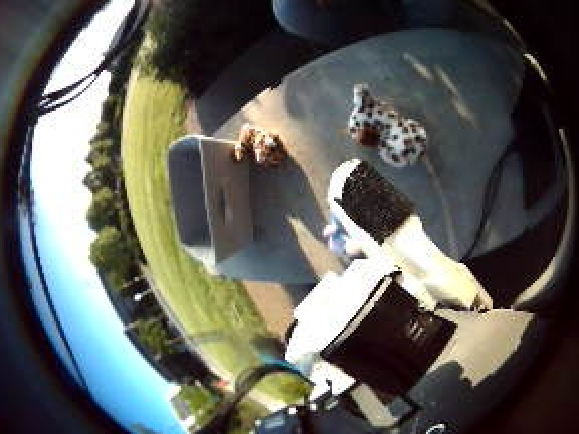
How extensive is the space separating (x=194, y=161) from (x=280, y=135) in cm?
34.4

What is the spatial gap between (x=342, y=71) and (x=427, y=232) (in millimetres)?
418

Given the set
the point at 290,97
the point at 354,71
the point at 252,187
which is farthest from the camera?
the point at 252,187

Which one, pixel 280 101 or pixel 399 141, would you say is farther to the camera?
pixel 280 101

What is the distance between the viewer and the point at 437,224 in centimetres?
25.0

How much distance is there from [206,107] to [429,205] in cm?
178.8

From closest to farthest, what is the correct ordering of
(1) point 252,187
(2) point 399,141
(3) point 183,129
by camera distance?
1. (2) point 399,141
2. (1) point 252,187
3. (3) point 183,129

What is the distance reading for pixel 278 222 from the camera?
44.9 centimetres

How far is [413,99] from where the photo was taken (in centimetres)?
19.7

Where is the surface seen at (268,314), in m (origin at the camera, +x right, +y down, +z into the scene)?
(-0.261, 1.175, 1.670)

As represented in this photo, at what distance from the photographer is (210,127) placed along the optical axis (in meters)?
1.198

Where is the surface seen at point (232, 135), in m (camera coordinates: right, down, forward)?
(-0.193, -0.266, 0.450)

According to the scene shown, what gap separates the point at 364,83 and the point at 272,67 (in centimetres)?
95.2

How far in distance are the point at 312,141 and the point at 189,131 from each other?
1767 millimetres

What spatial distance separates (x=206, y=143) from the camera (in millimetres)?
302

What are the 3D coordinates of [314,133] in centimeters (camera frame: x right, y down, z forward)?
(5.8, -19.4, 32.4)

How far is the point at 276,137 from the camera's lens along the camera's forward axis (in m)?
0.329

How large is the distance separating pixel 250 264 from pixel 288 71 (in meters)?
1.137

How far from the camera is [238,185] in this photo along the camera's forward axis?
0.419 metres

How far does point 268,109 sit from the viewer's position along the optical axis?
0.362 meters

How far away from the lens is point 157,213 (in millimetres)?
2760

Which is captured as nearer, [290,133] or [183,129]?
[290,133]

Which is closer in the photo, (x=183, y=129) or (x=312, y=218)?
(x=312, y=218)
